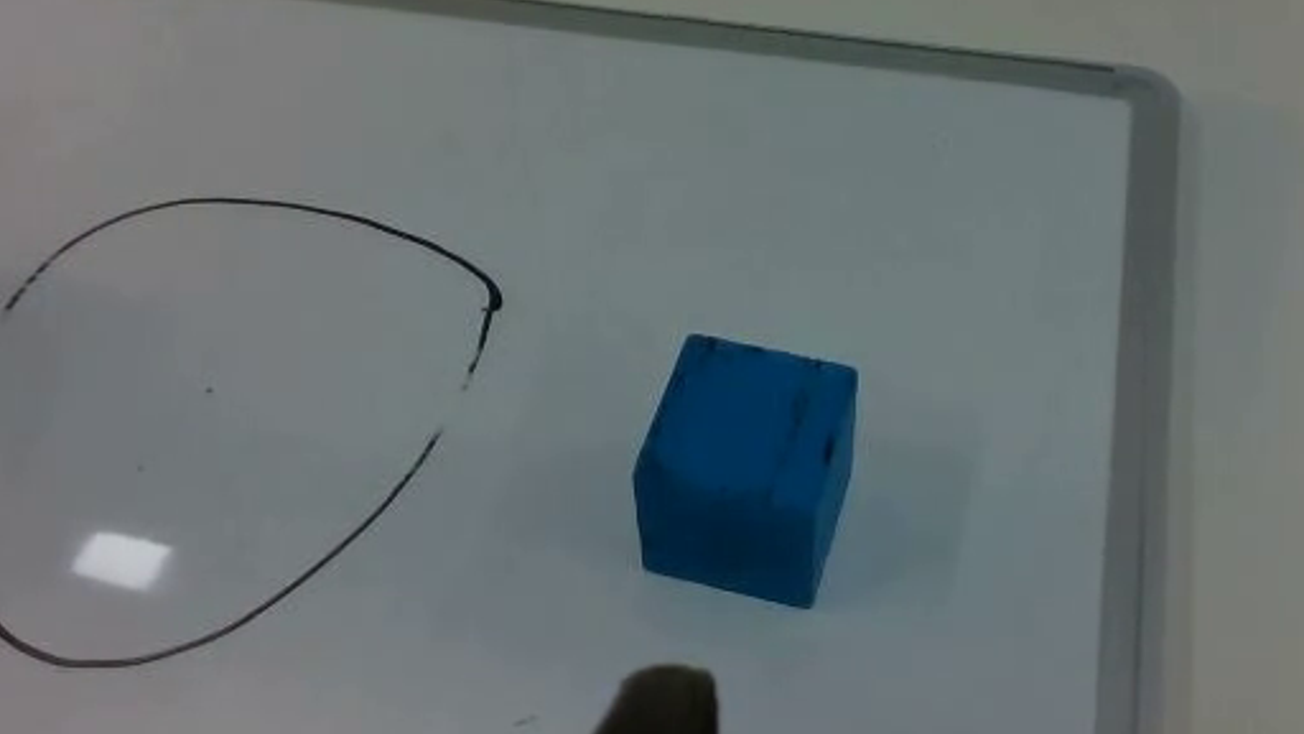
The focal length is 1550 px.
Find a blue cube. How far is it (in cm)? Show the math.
Location: (744, 472)
Opposite edges: (714, 588), (773, 350)
Apparent span = sqrt((773 - 714)^2 + (588 - 350)^2) = 245 px
Physical span: about 6.7 cm
Depth = focal length * physical span / apparent span = 1550 * 6.7 / 245 = 42.4 cm
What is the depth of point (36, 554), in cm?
43.7
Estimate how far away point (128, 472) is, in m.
0.455
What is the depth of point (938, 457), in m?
0.455
